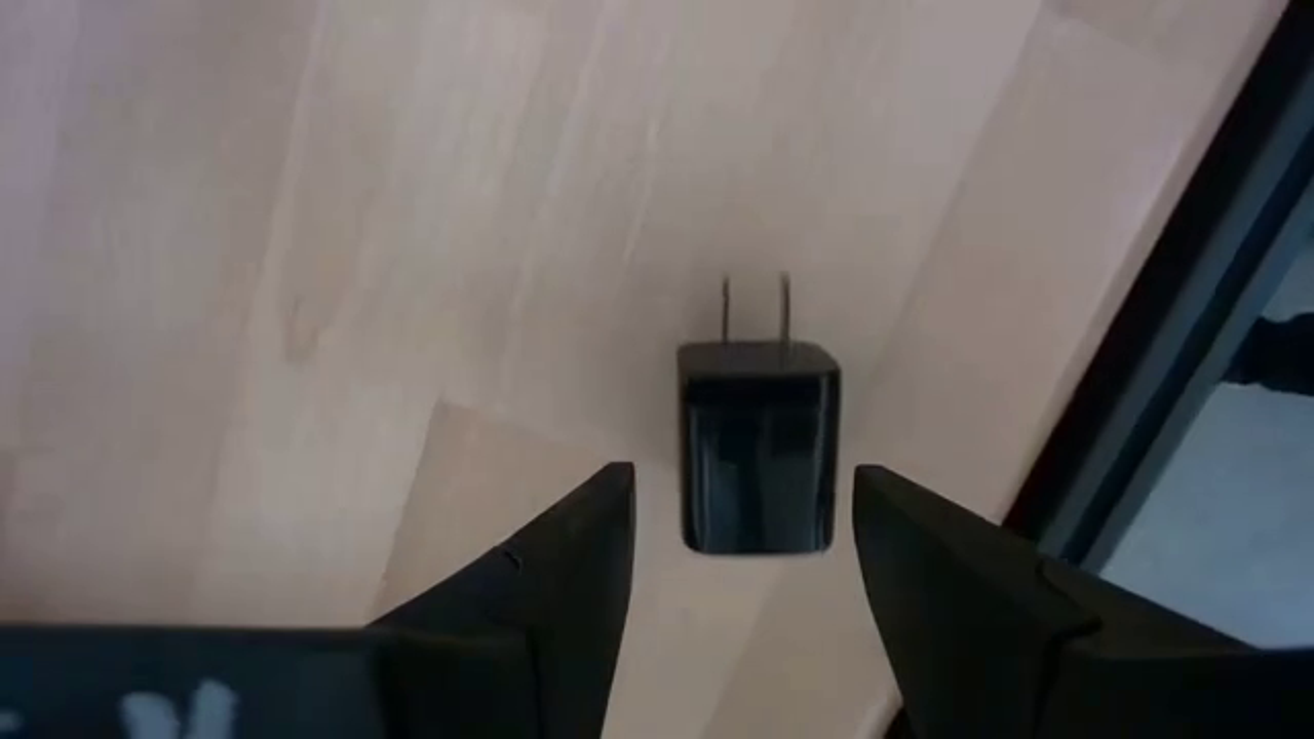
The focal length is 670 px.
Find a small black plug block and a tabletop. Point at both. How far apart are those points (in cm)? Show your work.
Small black plug block: pixel (758, 446), depth ≈ 13.1 cm
Tabletop: pixel (370, 245), depth ≈ 15.0 cm
Gap across the image ≈ 9.5 cm
Depth gap = 15.0 − 13.1 = 1.9 cm
Total distance = √(gap across the image² + depth gap²) = √(9.5² + 1.9²) = 9.7 cm
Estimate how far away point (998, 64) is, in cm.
14.3
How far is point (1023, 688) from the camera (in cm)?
6.1
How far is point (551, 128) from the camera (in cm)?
14.4
